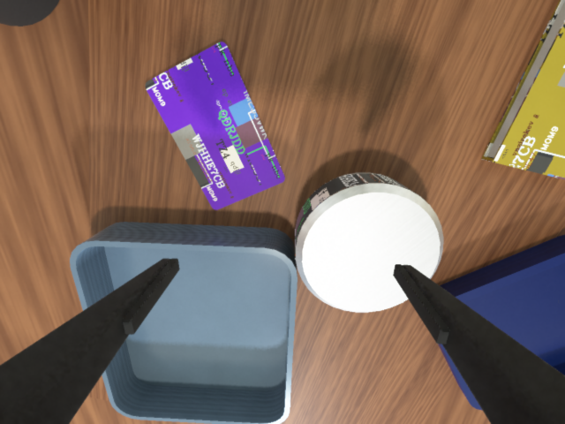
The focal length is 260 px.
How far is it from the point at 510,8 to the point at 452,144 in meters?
0.070

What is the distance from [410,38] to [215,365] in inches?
10.76

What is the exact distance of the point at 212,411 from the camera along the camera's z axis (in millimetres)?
220

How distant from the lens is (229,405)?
8.84 inches

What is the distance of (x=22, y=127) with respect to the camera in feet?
0.546

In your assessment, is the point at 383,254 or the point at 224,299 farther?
the point at 224,299

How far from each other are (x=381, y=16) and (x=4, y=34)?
20.9cm

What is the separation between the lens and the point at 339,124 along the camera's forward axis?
15.8 centimetres

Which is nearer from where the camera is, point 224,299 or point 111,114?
point 111,114

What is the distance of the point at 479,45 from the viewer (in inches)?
5.60

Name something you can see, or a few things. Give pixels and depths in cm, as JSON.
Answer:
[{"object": "card", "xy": [216, 126], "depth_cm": 16.0}, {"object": "tray", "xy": [199, 321], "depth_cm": 21.1}, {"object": "can", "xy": [365, 240], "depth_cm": 14.6}]

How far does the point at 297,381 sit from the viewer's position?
23.6cm

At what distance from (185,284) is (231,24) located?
17.3cm

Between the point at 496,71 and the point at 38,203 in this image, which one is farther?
the point at 38,203

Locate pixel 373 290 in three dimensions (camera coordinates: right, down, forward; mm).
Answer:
(55, 47, 158)

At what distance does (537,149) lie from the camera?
15.0 centimetres

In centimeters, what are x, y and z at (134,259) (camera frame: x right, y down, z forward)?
(-10.8, 3.5, 19.3)

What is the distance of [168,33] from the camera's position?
14.5 cm
